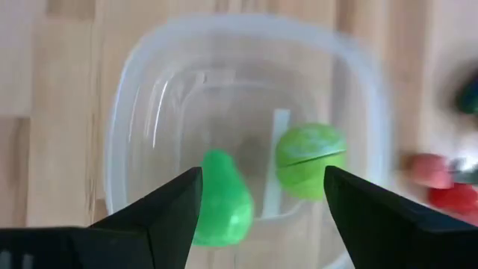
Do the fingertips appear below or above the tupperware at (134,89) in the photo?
Below

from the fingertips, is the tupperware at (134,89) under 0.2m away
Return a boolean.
True

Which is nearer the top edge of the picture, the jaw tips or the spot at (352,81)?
The spot at (352,81)

